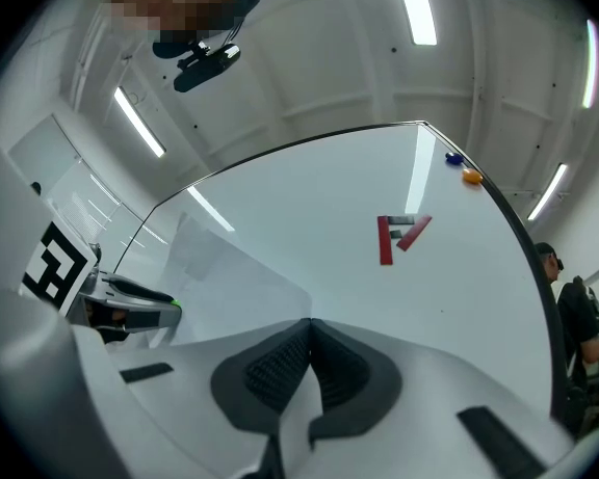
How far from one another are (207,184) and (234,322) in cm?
46.8

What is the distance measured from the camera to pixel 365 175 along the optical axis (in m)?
0.21

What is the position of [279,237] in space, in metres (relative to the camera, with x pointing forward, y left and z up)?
(0.190, 0.025, 0.003)

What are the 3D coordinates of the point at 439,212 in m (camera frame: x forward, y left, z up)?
(0.130, -0.148, 0.029)

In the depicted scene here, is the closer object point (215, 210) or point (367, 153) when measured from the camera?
point (367, 153)

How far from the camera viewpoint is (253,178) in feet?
1.09

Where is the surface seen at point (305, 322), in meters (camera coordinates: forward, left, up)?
(0.100, -0.003, -0.057)

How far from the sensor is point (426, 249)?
0.379 ft

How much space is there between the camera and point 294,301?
136 millimetres

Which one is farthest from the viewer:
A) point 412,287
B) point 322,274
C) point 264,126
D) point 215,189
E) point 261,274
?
point 264,126

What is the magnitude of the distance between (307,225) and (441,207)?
0.510 ft

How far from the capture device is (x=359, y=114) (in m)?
1.78

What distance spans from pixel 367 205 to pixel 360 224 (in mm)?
32

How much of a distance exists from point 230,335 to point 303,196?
0.640 ft

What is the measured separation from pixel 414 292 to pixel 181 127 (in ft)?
11.62

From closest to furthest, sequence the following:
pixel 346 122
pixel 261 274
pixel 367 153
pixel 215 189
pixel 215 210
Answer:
pixel 261 274, pixel 367 153, pixel 215 210, pixel 215 189, pixel 346 122

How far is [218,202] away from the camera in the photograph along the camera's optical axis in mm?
325

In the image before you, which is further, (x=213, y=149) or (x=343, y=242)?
(x=213, y=149)

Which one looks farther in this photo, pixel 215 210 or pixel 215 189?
pixel 215 189

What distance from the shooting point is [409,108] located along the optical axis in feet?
4.77

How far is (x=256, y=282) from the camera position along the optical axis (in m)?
0.16

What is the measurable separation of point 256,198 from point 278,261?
0.481 ft

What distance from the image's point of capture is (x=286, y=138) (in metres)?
2.29
